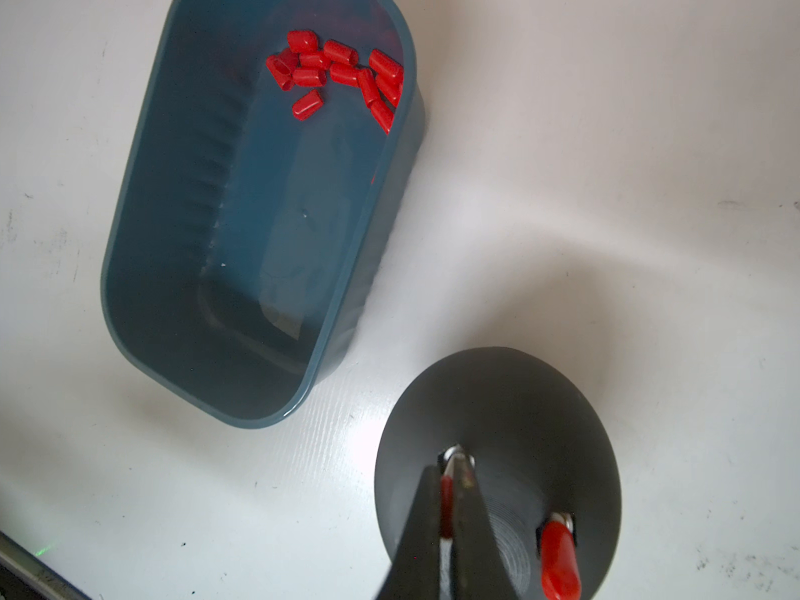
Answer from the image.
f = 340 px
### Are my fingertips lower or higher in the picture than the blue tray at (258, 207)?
lower

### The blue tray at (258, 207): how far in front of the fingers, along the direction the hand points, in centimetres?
20.8

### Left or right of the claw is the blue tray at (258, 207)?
left

